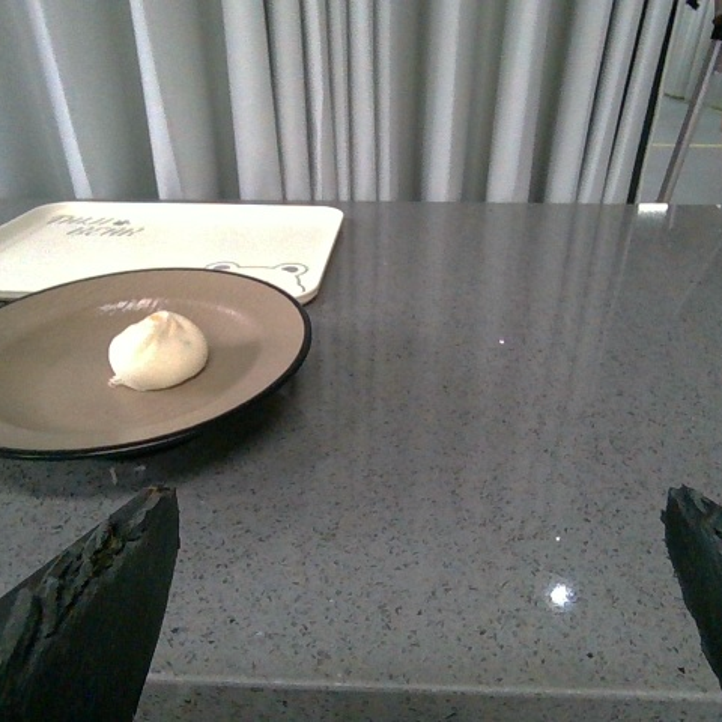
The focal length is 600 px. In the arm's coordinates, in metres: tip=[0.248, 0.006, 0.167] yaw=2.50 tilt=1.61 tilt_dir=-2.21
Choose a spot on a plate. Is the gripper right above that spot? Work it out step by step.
Plate: at (17, 387)
Spot straight below the gripper: below the image
Error right in the image ≈ -0.216 m
Error up in the image ≈ 0.228 m
Image right, in the arm's axes = (cos(yaw), sin(yaw)) = (cos(2.50), sin(2.50)) = (-0.801, 0.598)
Image up, in the arm's axes = (-sin(yaw), cos(yaw)) = (-0.598, -0.801)
Move = error right × image right + error up × image up = -0.216 × (-0.801, 0.598) + 0.228 × (-0.598, -0.801) = (0.037, -0.312) m
Target = tip + move = (0.248, 0.006) + (0.037, -0.312) = (0.285, -0.306) m
Length of the move = √(0.037² + (-0.312)²) = 0.314 m
Lined up (within 0.02 m)? 0.314 ≥ 0.02, so no
